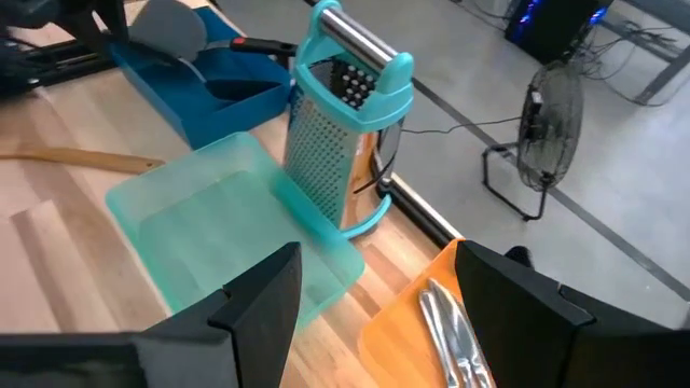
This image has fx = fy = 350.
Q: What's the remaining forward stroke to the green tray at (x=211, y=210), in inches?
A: 13.1in.
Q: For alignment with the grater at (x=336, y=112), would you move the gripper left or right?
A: Left.
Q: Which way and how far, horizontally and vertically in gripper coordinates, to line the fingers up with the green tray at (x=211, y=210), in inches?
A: 7.9in to the left / 5.1in down.
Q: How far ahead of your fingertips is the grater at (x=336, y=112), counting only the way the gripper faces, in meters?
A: 0.236m.
